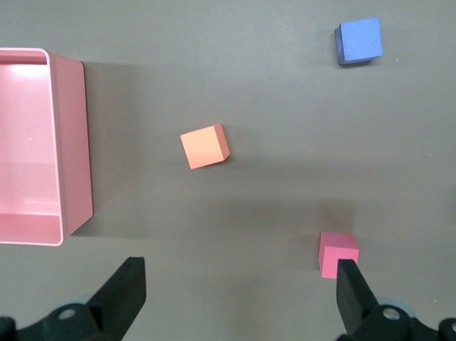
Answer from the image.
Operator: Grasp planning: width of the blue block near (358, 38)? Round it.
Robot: I'd put it at 0.07 metres.
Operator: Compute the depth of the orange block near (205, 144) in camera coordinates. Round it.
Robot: About 0.54 metres.
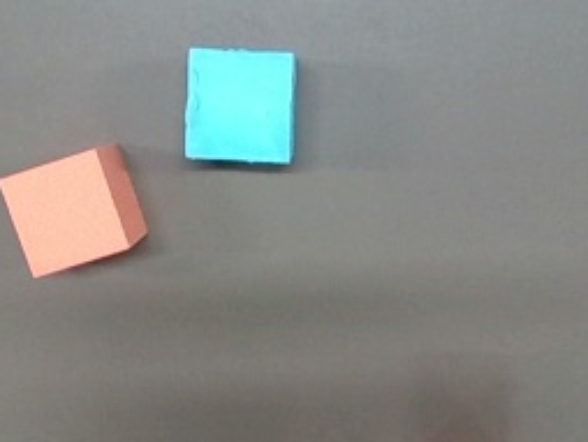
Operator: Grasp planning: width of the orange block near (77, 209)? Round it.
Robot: I'd put it at 0.07 metres.
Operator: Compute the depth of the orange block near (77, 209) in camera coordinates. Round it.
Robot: About 0.51 metres.
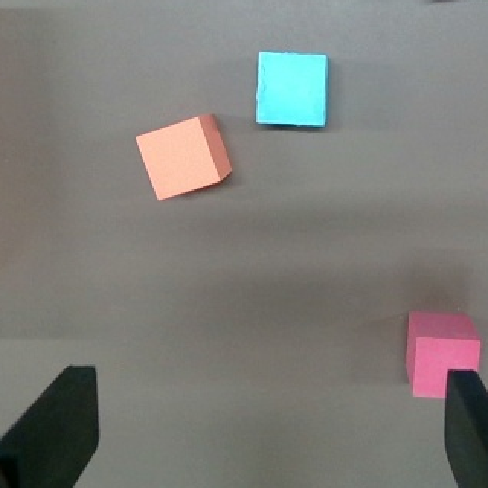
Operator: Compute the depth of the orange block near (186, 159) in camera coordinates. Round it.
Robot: About 0.52 metres.
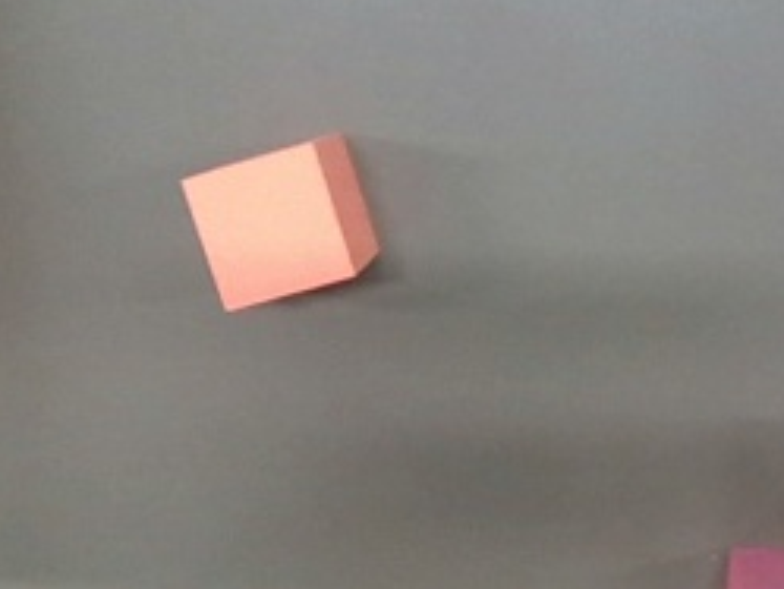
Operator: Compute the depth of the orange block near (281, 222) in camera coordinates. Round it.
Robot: About 0.52 metres.
